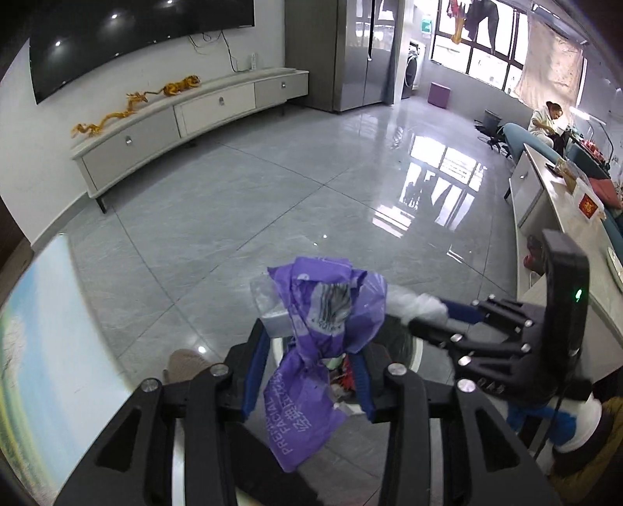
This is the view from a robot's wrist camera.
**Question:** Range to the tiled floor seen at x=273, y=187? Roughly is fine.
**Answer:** approximately 41 inches

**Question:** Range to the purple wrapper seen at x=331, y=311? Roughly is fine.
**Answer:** approximately 4 inches

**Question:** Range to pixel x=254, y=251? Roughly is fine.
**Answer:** approximately 32 inches

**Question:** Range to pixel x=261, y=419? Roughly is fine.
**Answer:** approximately 19 inches

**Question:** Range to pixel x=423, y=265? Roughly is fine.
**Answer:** approximately 31 inches

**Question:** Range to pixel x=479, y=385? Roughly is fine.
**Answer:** approximately 4 inches

